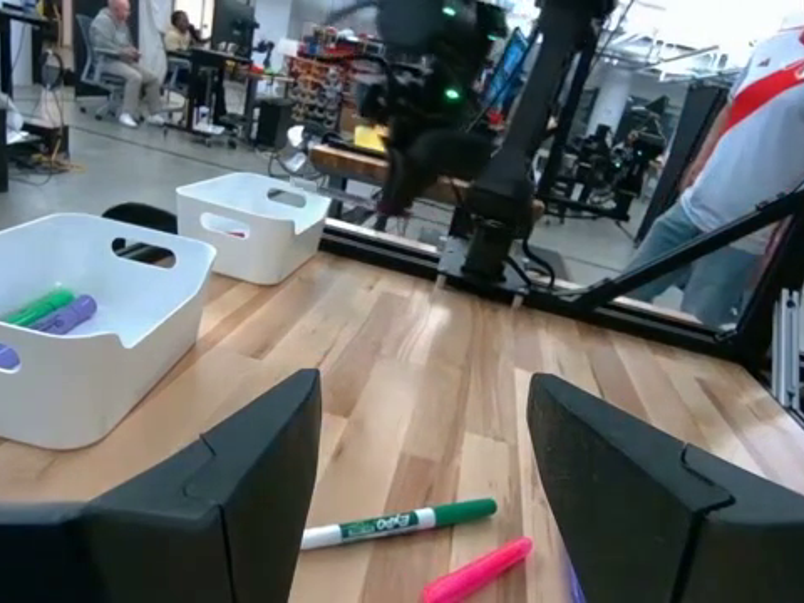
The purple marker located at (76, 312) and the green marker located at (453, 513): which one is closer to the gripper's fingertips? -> green marker
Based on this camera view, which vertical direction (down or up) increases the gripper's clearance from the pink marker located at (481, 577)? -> up
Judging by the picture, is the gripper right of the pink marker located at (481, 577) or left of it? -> left
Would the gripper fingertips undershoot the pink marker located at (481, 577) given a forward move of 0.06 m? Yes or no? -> yes
